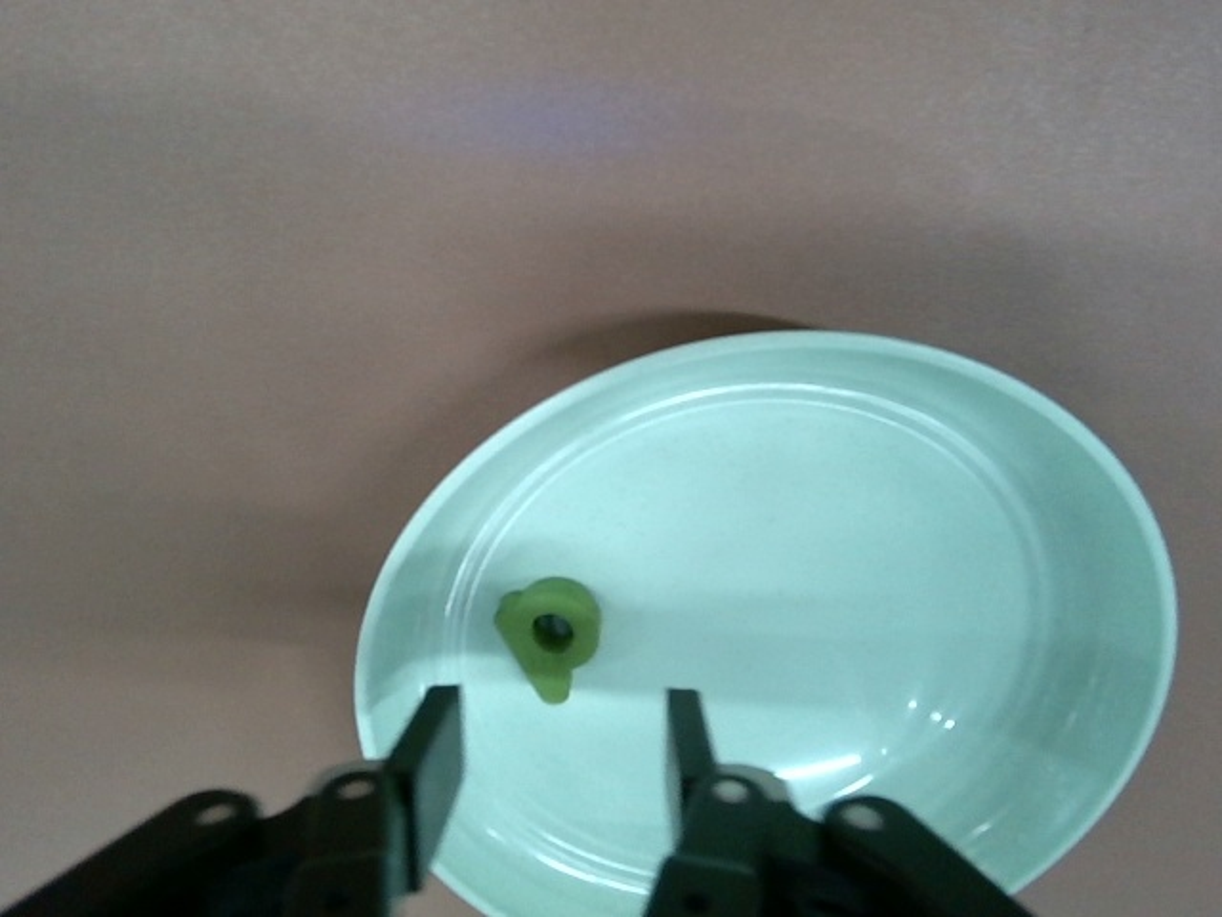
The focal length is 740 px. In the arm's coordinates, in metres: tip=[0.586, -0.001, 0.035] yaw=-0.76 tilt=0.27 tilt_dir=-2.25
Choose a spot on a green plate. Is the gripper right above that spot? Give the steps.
Green plate: at (919, 553)
Going straight down, the gripper lands at: (570, 651)
Offset right in the image: about 0.090 m
Offset up in the image: about 0.023 m
Image right, in the arm's axes = (cos(yaw), sin(yaw)) = (cos(-0.76), sin(-0.76)) = (0.725, -0.689)
Image up, in the arm's axes = (-sin(yaw), cos(yaw)) = (0.689, 0.725)
Move = offset right * image right + offset up * image up = 0.090 * (0.725, -0.689) + 0.023 * (0.689, 0.725) = (0.081, -0.045) m
New position = tip + move = (0.586, -0.001) + (0.081, -0.045) = (0.667, -0.046) m
Distance to move = sqrt(0.081^2 + (-0.045)^2) = 0.093 m
Lined up (within 0.02 m)? 0.093 >= 0.02, so no
